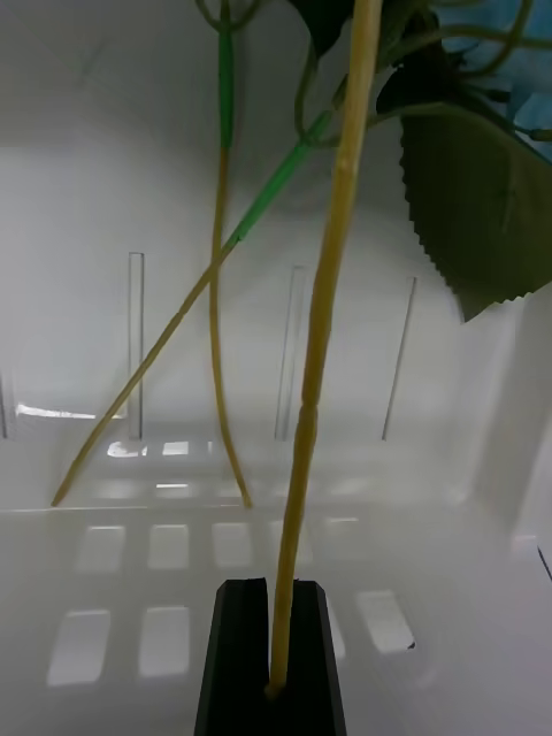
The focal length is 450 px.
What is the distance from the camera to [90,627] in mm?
150

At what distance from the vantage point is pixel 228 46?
0.497 feet

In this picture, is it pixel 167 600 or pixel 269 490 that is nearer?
pixel 167 600

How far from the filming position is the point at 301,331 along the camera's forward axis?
0.19m

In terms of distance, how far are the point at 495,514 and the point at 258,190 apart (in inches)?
7.21

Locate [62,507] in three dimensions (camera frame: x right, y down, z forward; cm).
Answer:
(-9.2, 6.1, 19.6)

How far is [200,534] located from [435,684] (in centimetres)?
10.2

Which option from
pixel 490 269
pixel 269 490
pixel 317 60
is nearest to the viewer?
pixel 317 60

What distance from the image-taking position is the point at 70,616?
0.502 feet

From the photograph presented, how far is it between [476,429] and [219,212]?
6.22 inches

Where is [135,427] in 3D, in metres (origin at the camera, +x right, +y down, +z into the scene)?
(-0.058, 0.025, 0.191)

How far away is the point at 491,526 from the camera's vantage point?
0.702 feet

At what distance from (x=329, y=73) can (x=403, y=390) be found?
131mm

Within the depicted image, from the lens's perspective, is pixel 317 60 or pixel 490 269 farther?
pixel 490 269

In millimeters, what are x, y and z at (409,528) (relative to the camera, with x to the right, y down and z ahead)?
(64, 75, 210)

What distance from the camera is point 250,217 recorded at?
169 millimetres

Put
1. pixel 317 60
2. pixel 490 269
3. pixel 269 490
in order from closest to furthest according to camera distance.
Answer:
pixel 317 60 < pixel 490 269 < pixel 269 490

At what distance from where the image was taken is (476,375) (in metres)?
0.21

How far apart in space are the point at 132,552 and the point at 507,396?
0.592 ft

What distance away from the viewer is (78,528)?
18.8 centimetres

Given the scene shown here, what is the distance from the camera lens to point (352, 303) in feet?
0.62

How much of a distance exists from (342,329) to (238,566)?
10.6 centimetres
